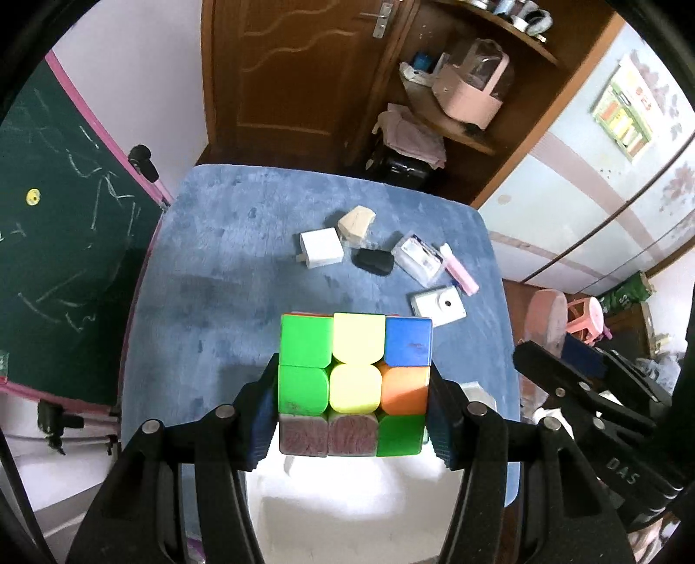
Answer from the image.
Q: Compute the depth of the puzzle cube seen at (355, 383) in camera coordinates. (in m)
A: roughly 0.090 m
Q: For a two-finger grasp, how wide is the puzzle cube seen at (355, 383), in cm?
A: roughly 1.8 cm
